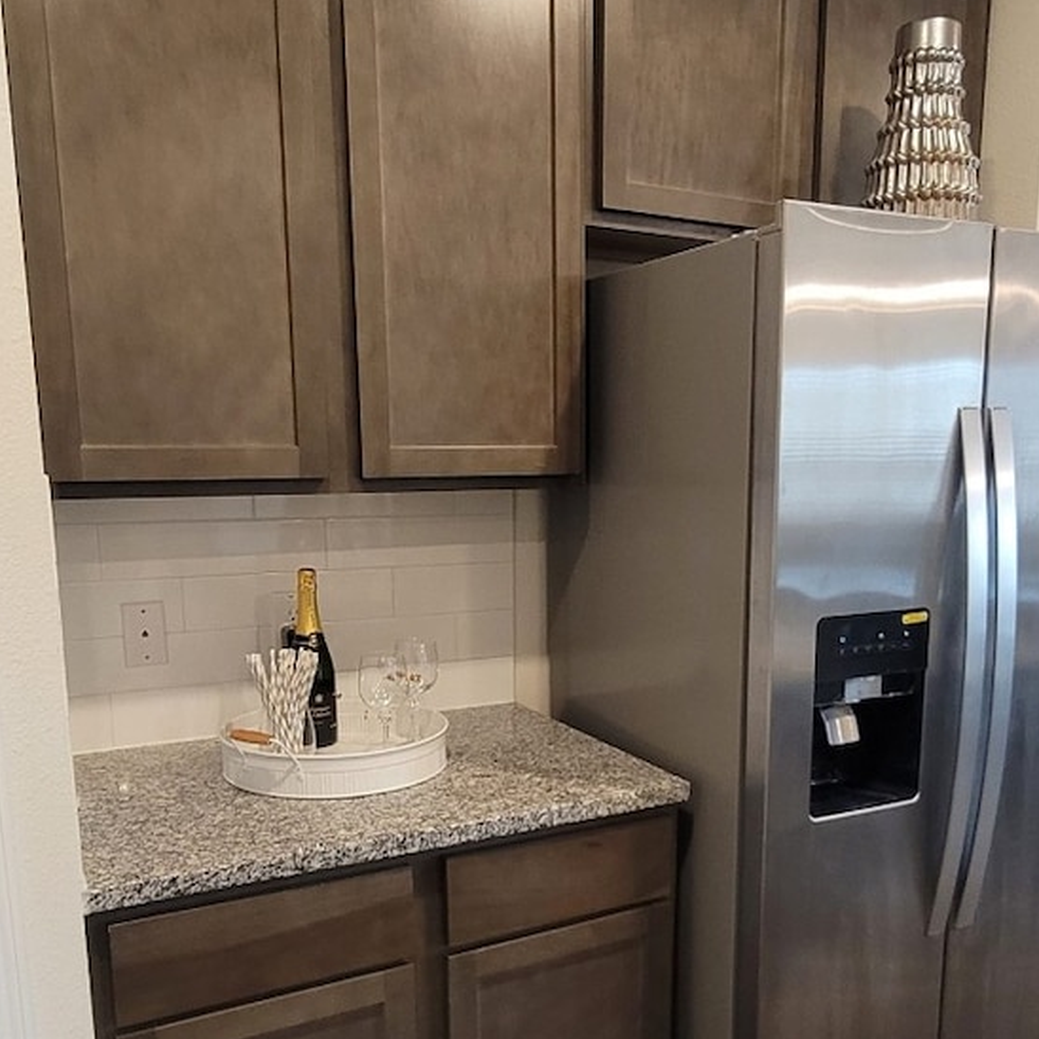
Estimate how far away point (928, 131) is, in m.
1.90
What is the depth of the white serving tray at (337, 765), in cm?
168.8
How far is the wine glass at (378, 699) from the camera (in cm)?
198.4
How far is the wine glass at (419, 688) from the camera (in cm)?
202.7
